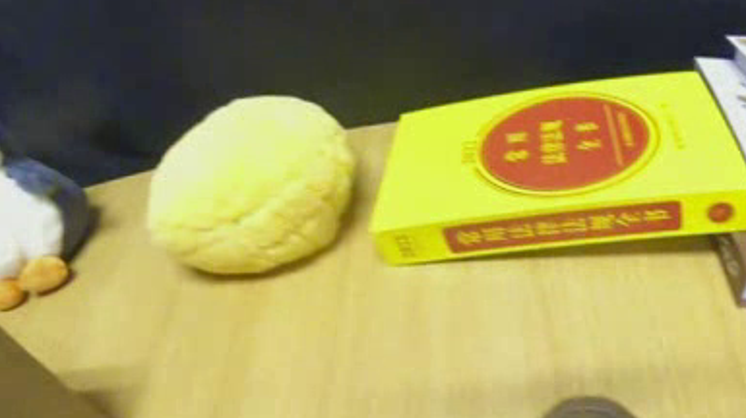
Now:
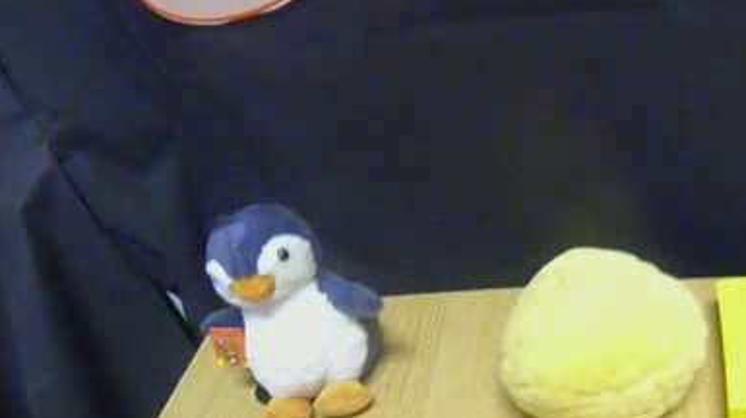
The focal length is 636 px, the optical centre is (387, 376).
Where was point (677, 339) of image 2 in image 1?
[295, 163]
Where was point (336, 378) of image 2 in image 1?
[33, 255]
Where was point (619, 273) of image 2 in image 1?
[253, 115]
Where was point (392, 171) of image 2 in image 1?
[112, 65]
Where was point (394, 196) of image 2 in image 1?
[120, 88]
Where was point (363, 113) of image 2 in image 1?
[77, 17]
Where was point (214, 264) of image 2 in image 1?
out of view
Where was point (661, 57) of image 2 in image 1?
out of view
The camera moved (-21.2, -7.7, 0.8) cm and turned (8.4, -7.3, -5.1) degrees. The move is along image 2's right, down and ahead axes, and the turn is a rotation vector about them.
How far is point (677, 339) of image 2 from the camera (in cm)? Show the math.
In image 1: (295, 163)
Lens distortion: too large to triangulate
Depth ≈ 44.1 cm
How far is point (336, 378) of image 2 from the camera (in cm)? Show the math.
In image 1: (33, 255)
Lens distortion: too large to triangulate
Depth ≈ 58.7 cm
